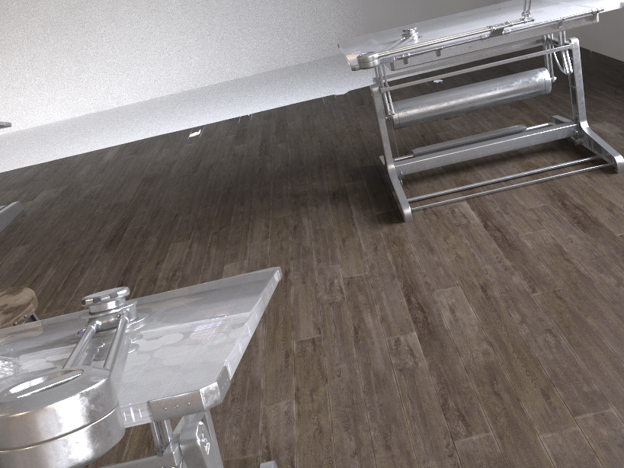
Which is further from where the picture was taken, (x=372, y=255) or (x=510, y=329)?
(x=372, y=255)

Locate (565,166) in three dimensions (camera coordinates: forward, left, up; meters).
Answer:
(3.38, -1.28, 0.34)

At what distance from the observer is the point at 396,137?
14.6 ft

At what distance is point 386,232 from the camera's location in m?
3.16

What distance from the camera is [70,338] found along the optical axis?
1.30 meters

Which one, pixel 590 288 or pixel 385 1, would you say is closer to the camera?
pixel 590 288

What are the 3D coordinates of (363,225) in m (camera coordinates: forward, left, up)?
(3.29, -0.25, 0.04)

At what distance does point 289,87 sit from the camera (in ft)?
22.2

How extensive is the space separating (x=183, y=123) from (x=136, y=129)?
54 cm

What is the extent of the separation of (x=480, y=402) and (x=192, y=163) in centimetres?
348

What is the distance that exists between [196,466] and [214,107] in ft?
18.9

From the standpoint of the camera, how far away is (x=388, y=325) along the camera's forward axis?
246 cm

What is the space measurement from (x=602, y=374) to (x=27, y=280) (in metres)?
2.91

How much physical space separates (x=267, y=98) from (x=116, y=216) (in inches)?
105

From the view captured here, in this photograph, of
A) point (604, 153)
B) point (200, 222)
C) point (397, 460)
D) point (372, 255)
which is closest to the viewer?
point (397, 460)

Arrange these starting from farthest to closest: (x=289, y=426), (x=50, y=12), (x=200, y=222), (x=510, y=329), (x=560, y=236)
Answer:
(x=50, y=12) > (x=200, y=222) > (x=560, y=236) > (x=510, y=329) > (x=289, y=426)

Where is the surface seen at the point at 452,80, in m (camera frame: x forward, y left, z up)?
(5.51, -1.16, 1.27)

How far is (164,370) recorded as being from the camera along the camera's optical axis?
876mm

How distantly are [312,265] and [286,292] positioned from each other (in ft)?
0.74

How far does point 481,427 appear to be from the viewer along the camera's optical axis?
1.89 meters

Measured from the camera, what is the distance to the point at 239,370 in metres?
2.42

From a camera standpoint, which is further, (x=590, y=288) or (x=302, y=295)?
(x=302, y=295)

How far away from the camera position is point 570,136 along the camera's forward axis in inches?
139
